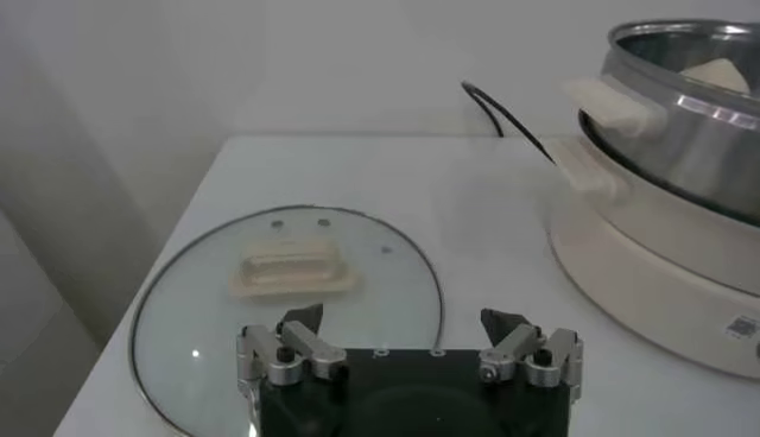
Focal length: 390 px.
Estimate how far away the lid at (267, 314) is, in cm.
35.6
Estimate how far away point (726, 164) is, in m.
0.26
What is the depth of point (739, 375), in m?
0.33
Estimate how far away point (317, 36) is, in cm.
55.2
